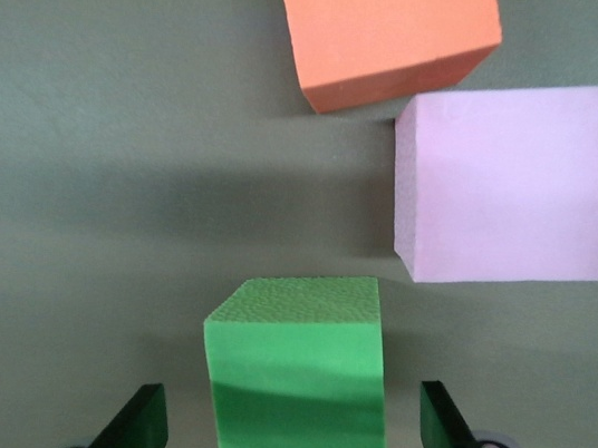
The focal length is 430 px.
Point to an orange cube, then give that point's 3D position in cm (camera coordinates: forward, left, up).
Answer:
[386, 25], at (12.8, -2.6, 5.9)

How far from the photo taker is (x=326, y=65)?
0.132 metres

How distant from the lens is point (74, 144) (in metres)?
0.211

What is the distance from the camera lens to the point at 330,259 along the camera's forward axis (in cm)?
19.9

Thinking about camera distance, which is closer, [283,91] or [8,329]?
[283,91]

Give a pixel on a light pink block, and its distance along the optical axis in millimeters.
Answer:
(510,185), 129 millimeters

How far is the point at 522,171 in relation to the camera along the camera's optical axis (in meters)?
0.128

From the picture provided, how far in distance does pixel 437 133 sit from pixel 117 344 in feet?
0.605

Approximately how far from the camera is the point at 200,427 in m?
0.220

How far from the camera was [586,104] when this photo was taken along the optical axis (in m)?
0.123

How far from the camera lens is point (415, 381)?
200mm

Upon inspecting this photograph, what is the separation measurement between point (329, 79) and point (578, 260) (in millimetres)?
95

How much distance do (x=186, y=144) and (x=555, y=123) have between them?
0.492 feet

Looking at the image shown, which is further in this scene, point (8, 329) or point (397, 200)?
point (8, 329)

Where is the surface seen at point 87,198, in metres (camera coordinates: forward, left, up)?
(0.213, 0.102, 0.012)

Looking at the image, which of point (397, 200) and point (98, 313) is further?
point (98, 313)

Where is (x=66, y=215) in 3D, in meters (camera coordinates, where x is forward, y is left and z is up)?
(0.216, 0.113, 0.004)

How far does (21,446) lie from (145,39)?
0.221 m

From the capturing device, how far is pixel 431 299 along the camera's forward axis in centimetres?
19.4

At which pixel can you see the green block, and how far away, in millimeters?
(298, 392), 139 millimeters
